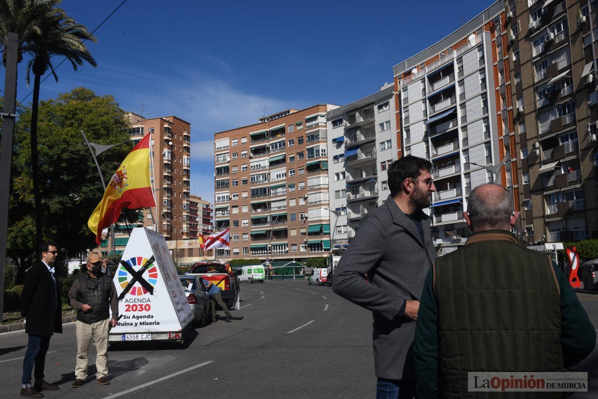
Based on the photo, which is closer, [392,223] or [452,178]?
[392,223]

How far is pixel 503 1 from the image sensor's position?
169ft

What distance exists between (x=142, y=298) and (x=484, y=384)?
9459 mm

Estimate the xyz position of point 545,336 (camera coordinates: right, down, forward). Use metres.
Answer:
(1.08, 0.60, 2.30)

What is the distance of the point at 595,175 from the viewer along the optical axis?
3925 centimetres

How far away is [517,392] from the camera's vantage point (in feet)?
7.44

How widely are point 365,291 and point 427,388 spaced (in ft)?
2.01

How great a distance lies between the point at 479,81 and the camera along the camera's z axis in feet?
176

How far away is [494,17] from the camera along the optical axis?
52531 millimetres

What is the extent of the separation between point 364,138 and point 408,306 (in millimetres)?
72847

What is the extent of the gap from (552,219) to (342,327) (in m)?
36.0

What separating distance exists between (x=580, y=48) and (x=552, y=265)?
4479 centimetres

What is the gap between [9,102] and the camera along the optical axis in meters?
17.2

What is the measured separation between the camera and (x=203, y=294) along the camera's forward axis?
15617mm

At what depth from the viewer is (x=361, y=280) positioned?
2895 millimetres

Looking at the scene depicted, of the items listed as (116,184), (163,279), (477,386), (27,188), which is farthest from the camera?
(27,188)

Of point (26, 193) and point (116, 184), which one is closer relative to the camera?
point (116, 184)

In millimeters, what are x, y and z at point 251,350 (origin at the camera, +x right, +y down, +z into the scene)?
(-942, 2995, 10445)

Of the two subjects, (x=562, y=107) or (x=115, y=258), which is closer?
(x=115, y=258)

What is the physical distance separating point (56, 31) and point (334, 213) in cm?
5684

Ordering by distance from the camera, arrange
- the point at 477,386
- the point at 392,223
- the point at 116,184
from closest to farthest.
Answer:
1. the point at 477,386
2. the point at 392,223
3. the point at 116,184

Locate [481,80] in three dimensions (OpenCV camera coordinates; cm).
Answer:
(1843, -1203, 5338)

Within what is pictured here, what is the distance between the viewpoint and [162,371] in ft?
27.5
